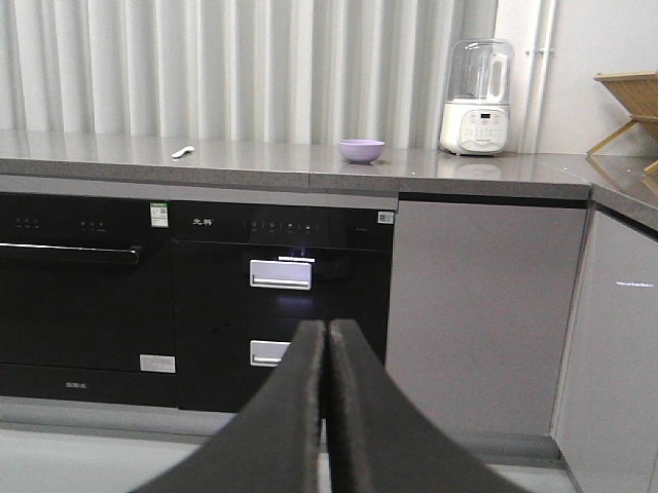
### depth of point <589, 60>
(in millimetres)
1715 mm.

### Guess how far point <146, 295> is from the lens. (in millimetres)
1379 mm.

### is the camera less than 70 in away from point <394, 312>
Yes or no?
Yes.

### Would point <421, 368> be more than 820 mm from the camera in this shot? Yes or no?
Yes.

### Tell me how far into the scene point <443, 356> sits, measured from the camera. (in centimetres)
138.0 cm.

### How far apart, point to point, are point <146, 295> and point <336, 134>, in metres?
0.873 m.

